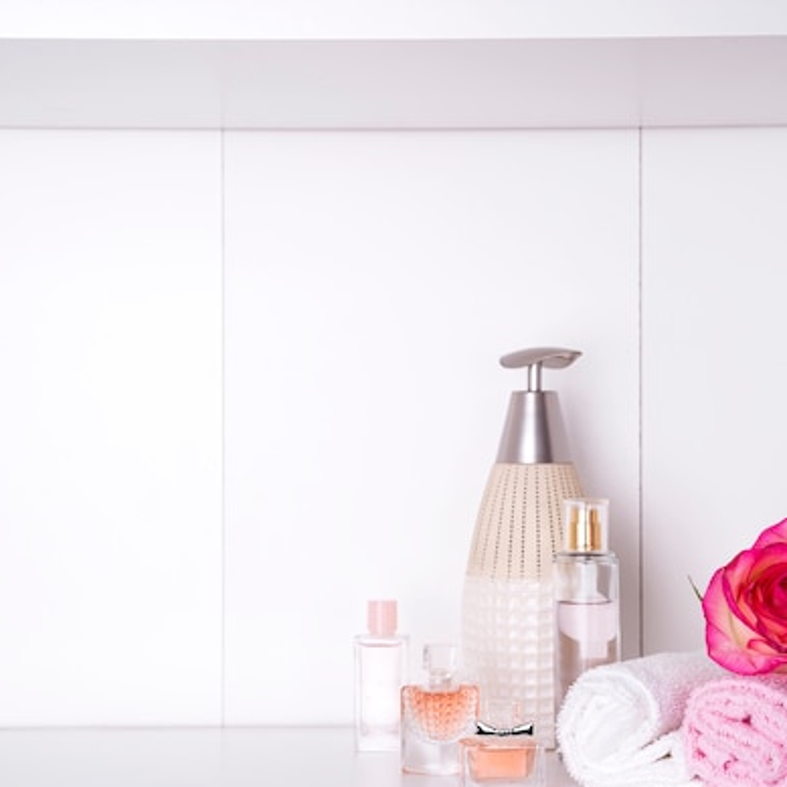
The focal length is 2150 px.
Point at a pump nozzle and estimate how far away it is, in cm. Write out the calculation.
Position in the image: (535, 409)
Opposite edges: (531, 462), (541, 346)
Apparent size = sqrt((541 - 531)^2 + (462 - 346)^2) = 116 px
True size: about 5.8 cm
Depth = focal length * true size / apparent size = 2150 * 5.8 / 116 = 107.5 cm
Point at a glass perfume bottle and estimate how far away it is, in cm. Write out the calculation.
Position in the image: (585, 593)
Opposite edges: (559, 709), (589, 500)
Apparent size = sqrt((589 - 559)^2 + (709 - 500)^2) = 211 px
True size: about 10.2 cm
Depth = focal length * true size / apparent size = 2150 * 10.2 / 211 = 103.9 cm
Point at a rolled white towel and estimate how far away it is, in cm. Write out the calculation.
Position in the image: (632, 725)
Opposite edges: (579, 781), (694, 652)
Apparent size = sqrt((694 - 579)^2 + (781 - 652)^2) = 173 px
True size: about 7.9 cm
Depth = focal length * true size / apparent size = 2150 * 7.9 / 173 = 98.2 cm
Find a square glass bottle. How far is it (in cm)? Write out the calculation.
Position in the image: (379, 678)
Opposite edges: (375, 751), (383, 599)
Apparent size = sqrt((383 - 375)^2 + (751 - 599)^2) = 152 px
True size: about 7.5 cm
Depth = focal length * true size / apparent size = 2150 * 7.5 / 152 = 106.1 cm
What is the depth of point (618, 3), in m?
0.954
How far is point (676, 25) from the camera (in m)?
0.953
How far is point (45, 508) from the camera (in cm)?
113.8
